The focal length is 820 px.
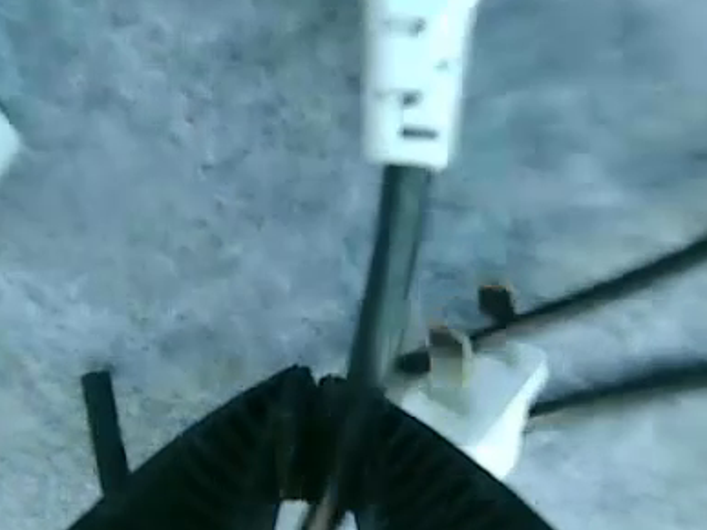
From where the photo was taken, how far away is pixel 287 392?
0.118 meters

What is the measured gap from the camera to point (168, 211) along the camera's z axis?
0.125 meters

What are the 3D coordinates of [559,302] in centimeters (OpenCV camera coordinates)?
(3.2, 0.6, 12.7)

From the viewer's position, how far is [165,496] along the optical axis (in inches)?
3.89

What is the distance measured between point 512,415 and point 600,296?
0.074 ft

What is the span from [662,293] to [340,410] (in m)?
0.052

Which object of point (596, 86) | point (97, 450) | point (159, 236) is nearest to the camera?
point (596, 86)

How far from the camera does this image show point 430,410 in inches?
4.80

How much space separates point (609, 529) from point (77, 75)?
122 millimetres

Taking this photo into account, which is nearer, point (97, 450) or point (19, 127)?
point (19, 127)

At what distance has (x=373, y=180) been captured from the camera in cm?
11.8

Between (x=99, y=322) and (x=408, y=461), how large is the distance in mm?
61

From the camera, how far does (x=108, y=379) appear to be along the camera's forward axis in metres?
0.147

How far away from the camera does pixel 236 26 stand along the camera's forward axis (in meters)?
0.108

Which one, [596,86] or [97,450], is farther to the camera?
[97,450]

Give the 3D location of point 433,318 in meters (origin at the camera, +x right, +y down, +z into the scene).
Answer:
(0.013, 0.009, 0.131)

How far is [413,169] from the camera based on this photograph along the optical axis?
11.1cm

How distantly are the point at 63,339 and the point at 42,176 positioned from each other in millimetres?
32

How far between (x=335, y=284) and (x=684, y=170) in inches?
2.12

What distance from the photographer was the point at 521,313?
12.9 cm

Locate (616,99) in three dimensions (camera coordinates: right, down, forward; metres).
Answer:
(0.035, -0.022, 0.108)

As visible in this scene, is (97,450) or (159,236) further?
(97,450)

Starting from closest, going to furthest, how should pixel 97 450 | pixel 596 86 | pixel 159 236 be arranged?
1. pixel 596 86
2. pixel 159 236
3. pixel 97 450
